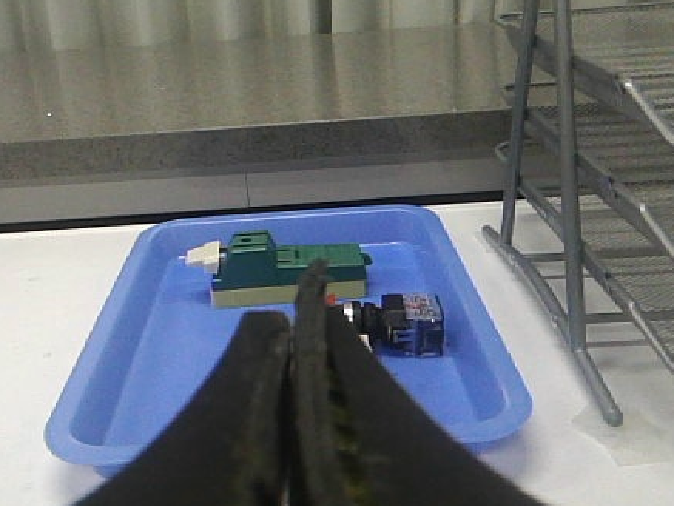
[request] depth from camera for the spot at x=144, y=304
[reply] around 57.6 cm
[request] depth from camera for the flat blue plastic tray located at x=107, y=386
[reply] around 47.1 cm
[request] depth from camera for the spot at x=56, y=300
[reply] around 61.4 cm
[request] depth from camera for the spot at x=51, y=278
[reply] around 64.9 cm
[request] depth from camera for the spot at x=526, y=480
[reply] around 41.0 cm
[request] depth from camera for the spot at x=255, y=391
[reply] around 9.3 cm
